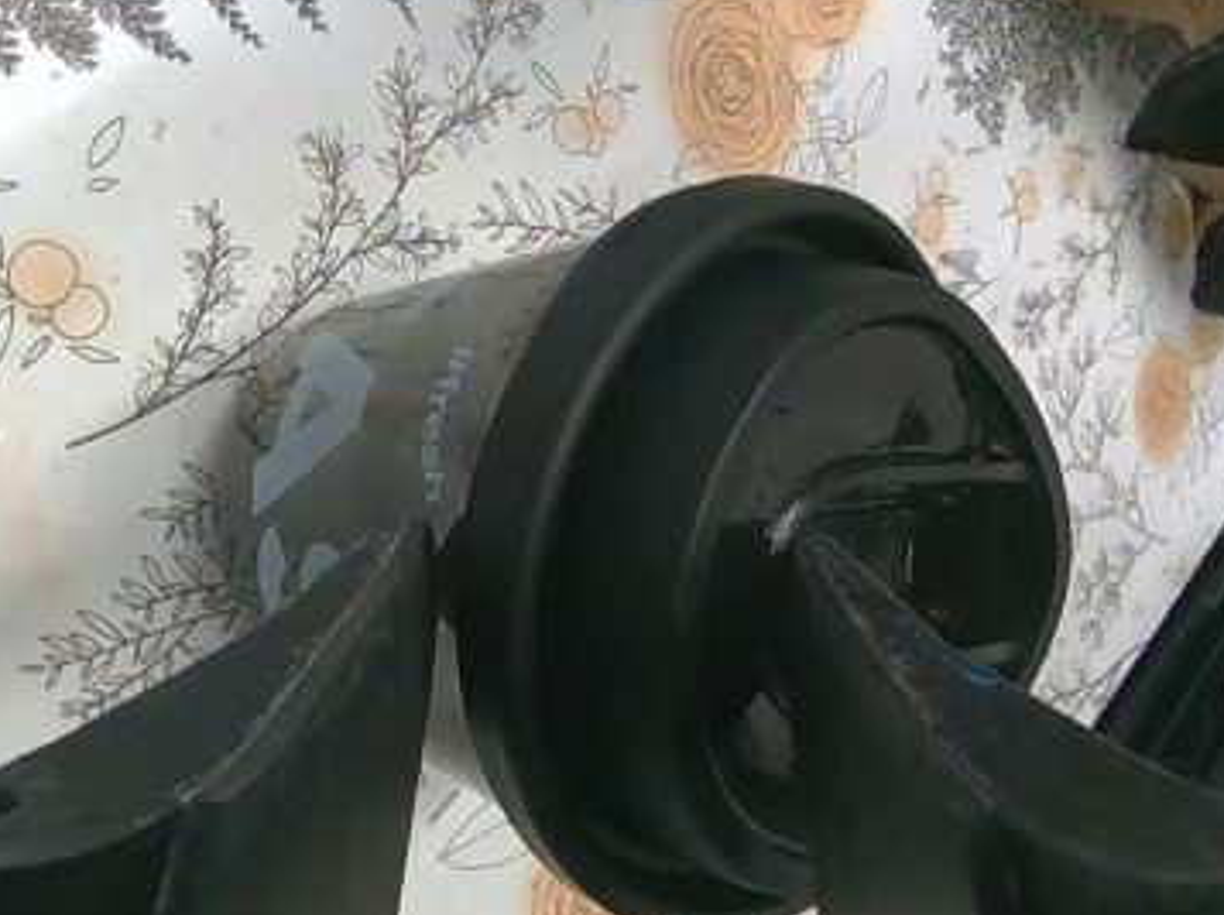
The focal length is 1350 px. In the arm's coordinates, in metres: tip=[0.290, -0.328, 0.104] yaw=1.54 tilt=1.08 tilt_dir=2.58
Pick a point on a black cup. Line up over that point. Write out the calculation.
Black cup: at (622, 416)
Going straight down, the gripper lands at: (306, 520)
Offset right in the image ≈ -0.010 m, ignoring height (the point only appears right of the landing spot because of the viewpoint)
Offset up in the image ≈ 0.017 m
Image right, in the arm's axes = (cos(yaw), sin(yaw)) = (cos(1.54), sin(1.54)) = (0.031, 1.000)
Image up, in the arm's axes = (-sin(yaw), cos(yaw)) = (-1.000, 0.031)
Move = offset right * image right + offset up * image up = -0.010 * (0.031, 1.000) + 0.017 * (-1.000, 0.031) = (-0.017, -0.009) m
Target = tip + move = (0.290, -0.328) + (-0.017, -0.009) = (0.273, -0.337) m
Length of the move = sqrt((-0.017)^2 + (-0.009)^2) = 0.019 m
Lined up before moving (within 0.02 m)? 0.019 < 0.02, so yes
